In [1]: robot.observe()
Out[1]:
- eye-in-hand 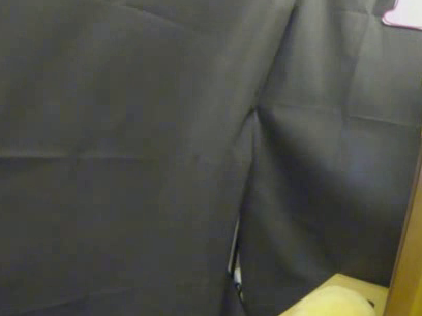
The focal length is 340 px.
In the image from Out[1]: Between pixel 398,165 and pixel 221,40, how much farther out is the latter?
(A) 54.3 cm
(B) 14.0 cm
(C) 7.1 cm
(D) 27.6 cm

(B)

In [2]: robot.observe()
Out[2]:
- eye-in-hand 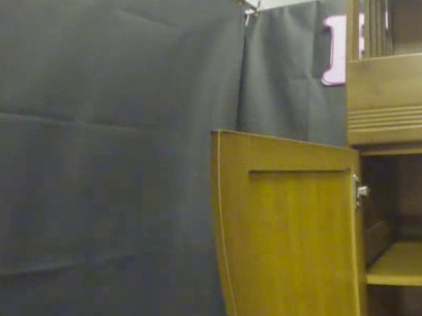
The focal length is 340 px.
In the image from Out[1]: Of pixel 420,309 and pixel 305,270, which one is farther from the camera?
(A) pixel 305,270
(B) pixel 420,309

(A)

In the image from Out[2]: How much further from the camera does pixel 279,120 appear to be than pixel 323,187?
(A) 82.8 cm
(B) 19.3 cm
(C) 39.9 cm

(A)

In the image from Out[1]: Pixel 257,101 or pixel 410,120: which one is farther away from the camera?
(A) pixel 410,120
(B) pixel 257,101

(B)

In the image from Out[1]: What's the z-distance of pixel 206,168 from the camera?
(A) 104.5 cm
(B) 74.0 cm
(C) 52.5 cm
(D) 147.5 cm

(A)

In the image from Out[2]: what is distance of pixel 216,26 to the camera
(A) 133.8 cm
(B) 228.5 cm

(A)

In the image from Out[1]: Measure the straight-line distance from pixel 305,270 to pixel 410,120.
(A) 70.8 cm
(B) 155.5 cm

(A)

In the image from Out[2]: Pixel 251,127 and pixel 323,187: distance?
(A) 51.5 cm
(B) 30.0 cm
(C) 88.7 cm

(C)

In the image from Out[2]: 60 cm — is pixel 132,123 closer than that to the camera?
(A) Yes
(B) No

(B)

